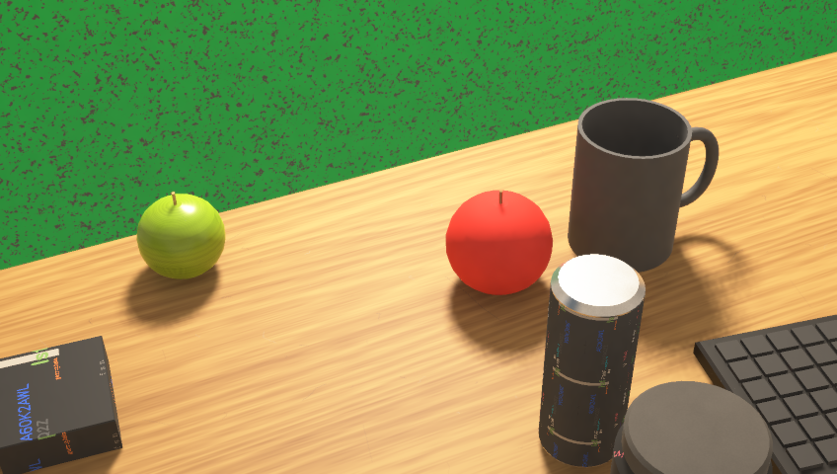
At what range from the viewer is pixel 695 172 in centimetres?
92.2

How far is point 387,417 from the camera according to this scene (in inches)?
27.86

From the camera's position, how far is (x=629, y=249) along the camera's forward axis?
0.804 m

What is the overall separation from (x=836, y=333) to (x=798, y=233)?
0.440 ft

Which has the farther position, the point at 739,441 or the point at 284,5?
the point at 284,5

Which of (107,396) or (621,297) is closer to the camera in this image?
(621,297)

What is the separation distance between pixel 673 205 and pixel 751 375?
0.146 m

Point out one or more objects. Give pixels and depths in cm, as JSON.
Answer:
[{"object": "can", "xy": [589, 357], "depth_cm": 60.9}]

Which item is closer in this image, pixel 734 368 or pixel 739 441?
pixel 739 441

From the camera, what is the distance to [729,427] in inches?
20.89

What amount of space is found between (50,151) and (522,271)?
640 mm

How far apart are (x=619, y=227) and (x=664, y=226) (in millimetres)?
36

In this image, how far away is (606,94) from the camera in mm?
1466

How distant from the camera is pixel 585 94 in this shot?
1.450 meters

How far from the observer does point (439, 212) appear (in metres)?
0.882

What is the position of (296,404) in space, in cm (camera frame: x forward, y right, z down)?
(71.8, -8.1, 11.1)

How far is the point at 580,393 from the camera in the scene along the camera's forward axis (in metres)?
0.628

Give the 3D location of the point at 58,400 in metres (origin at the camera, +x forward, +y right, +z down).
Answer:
(0.687, -0.229, 0.104)
